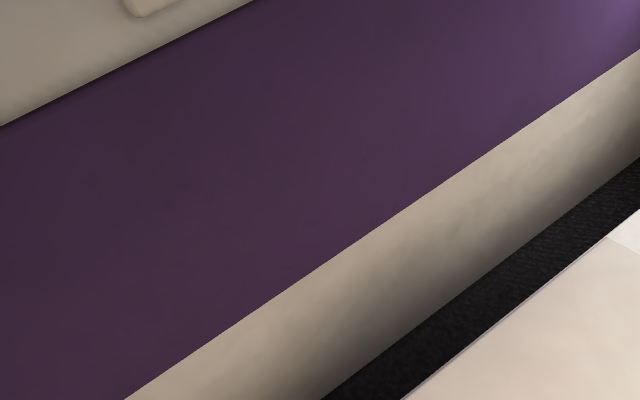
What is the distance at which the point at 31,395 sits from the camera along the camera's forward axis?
1153 mm

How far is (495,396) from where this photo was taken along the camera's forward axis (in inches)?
36.38

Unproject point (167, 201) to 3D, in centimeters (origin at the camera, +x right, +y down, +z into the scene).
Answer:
(-47.6, 0.5, 101.5)

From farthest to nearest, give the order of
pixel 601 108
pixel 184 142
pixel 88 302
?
pixel 601 108 → pixel 88 302 → pixel 184 142

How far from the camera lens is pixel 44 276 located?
3.134ft

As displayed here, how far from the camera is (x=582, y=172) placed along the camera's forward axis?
2.625 meters

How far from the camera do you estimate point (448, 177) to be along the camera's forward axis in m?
1.675

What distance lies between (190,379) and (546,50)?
232.8cm

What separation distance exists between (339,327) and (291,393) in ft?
2.051

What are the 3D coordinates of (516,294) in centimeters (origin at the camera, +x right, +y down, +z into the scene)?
(156.7, 75.3, 259.1)

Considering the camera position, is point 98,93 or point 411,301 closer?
point 98,93

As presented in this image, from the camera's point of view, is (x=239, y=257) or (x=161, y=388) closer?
(x=239, y=257)

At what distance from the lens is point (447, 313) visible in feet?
8.699

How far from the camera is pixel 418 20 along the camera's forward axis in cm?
110.5

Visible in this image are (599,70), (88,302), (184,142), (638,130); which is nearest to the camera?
(184,142)

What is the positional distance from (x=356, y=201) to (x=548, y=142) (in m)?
1.513

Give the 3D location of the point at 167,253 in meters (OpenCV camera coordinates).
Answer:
(-0.522, 0.183, 1.114)

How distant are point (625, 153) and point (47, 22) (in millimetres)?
3933

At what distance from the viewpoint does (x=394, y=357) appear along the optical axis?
2.547 m

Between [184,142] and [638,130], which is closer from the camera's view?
[184,142]

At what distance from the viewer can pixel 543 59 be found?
153.9cm

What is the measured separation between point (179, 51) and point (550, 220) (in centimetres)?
317.2

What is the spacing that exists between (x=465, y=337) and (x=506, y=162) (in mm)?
1383
